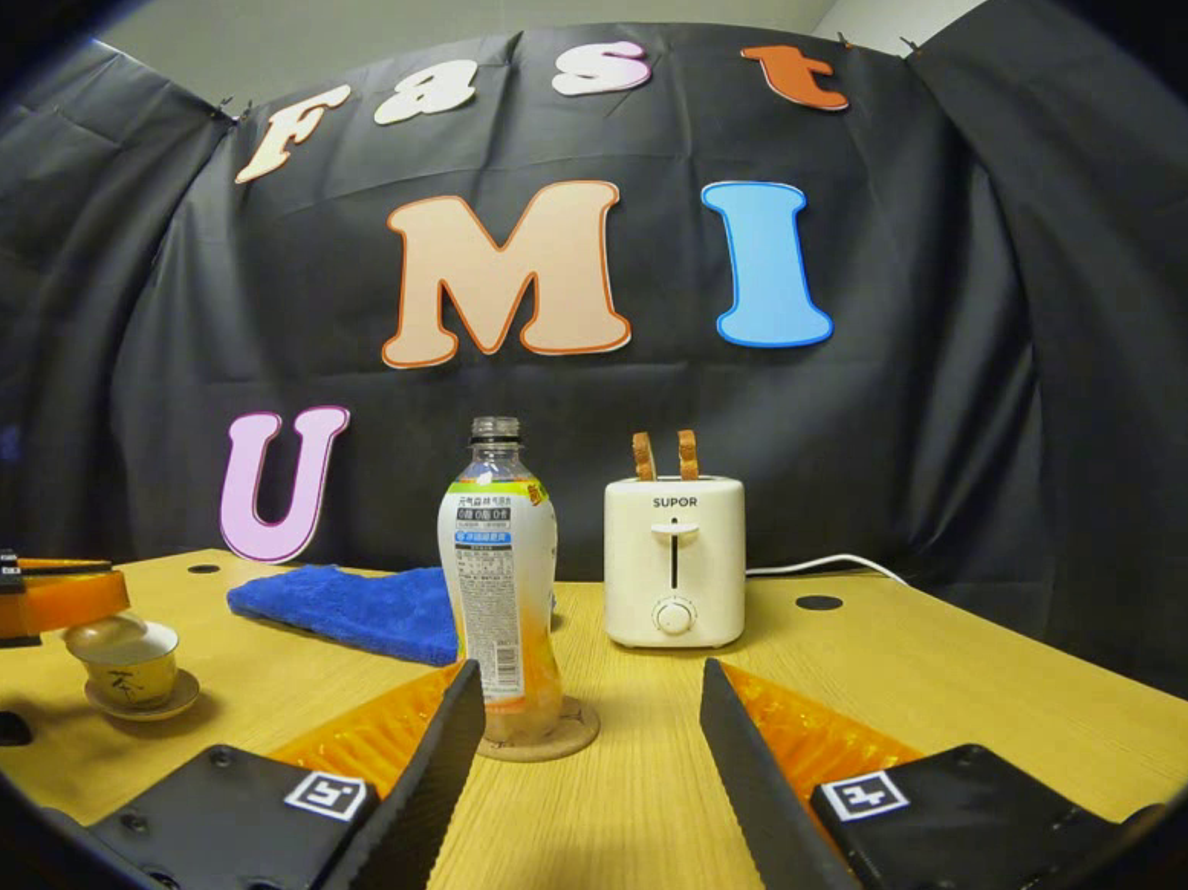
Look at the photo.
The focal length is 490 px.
Is the width of the bottle at pixel 497,513 larger than 87 millimeters?
Nope
For the blue towel at pixel 375,612, the stationary target, which direction must the coaster at pixel 578,727 be moved horizontally in the image?
Left
Does the width of the white toaster at pixel 673,520 fall short of 210 millimeters?
Yep
Someone wants to drag the blue towel at pixel 375,612 to the white toaster at pixel 673,520. Do they drag it right or left in the picture?
Right
If a person carried the bottle at pixel 497,513 to the white toaster at pixel 673,520, would they be moving it farther from the camera or closer to the camera?
Farther
Which direction on screen, down or up, brings the white toaster at pixel 673,520 to the coaster at pixel 578,727?
Down
Toward the bottle at pixel 497,513, does the coaster at pixel 578,727 need to move up or down in the image?
Up
